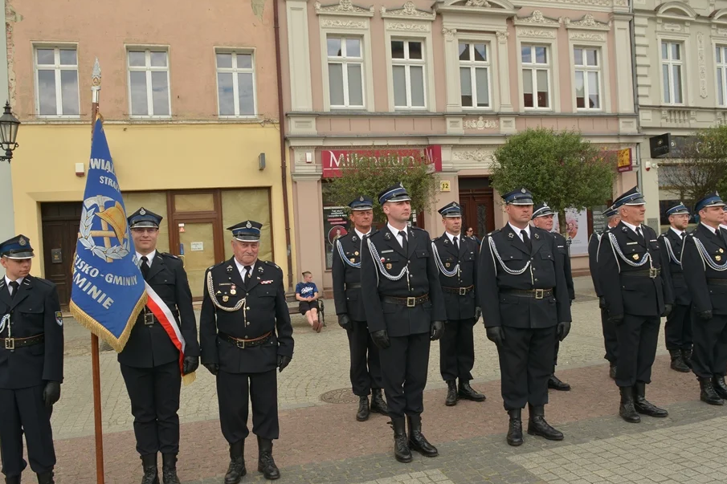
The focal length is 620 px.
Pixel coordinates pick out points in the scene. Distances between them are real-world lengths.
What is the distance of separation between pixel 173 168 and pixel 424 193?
260 inches

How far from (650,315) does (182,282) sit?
4.33m

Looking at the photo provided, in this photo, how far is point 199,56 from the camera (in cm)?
1635

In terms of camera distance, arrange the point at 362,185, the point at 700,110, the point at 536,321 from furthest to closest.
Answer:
the point at 700,110 → the point at 362,185 → the point at 536,321

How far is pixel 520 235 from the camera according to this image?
5.66 m

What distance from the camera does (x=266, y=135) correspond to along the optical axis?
16.8 metres

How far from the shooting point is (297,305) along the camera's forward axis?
42.9 ft

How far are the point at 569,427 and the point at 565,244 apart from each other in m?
2.83

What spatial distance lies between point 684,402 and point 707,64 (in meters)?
18.9

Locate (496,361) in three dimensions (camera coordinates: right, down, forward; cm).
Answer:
(187, 169, 870)

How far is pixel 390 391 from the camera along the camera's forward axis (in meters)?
5.19

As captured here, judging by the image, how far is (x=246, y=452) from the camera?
213 inches

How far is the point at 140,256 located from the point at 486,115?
15.3 metres

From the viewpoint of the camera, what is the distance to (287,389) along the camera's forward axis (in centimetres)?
758

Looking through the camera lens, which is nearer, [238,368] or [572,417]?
[238,368]

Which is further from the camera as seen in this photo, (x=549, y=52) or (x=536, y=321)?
(x=549, y=52)

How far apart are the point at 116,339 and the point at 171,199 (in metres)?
12.4

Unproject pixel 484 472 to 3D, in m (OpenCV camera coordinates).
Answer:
(0.93, 1.77, 4.74)

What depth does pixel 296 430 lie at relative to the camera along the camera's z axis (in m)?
5.97

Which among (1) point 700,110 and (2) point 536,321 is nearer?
(2) point 536,321

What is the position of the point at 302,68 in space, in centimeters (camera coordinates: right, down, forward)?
(-168, -475, 1694)

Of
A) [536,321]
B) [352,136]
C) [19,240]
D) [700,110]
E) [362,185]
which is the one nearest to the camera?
[19,240]

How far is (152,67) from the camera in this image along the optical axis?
53.1ft
